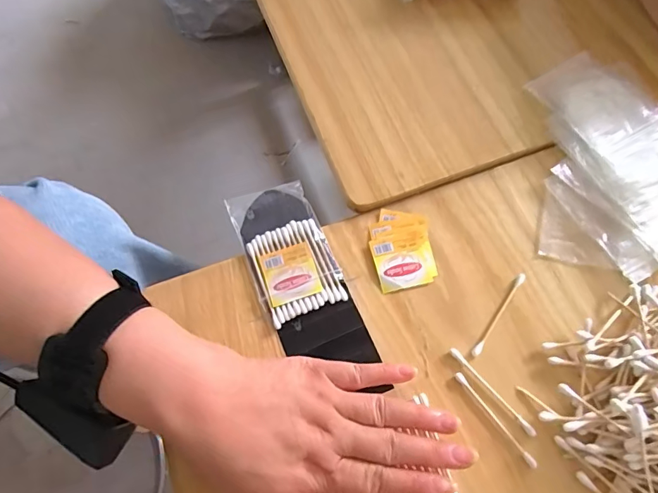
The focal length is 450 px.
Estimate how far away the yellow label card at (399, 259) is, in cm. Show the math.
Edge pixels: (396, 227), (412, 287)
True span: about 4.7 cm
Span in the image = sqrt((412 - 396)^2 + (287 - 227)^2) = 62 px
Distance = focal length * true span / span in the image = 450 * 4.7 / 62 = 34.1 cm
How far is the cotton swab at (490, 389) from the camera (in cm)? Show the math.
Edge pixels: (450, 348), (535, 436)
True span: about 8.3 cm
Span in the image = sqrt((535 - 450)^2 + (436 - 348)^2) = 122 px
Distance = focal length * true span / span in the image = 450 * 8.3 / 122 = 30.6 cm
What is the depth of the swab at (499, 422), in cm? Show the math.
Edge pixels: (455, 372), (536, 468)
True span: about 8.3 cm
Span in the image = sqrt((536 - 455)^2 + (468 - 372)^2) = 126 px
Distance = focal length * true span / span in the image = 450 * 8.3 / 126 = 29.6 cm
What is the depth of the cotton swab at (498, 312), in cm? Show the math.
Edge pixels: (523, 273), (472, 358)
True span: about 7.1 cm
Span in the image = sqrt((523 - 472)^2 + (358 - 273)^2) = 99 px
Distance = focal length * true span / span in the image = 450 * 7.1 / 99 = 32.3 cm
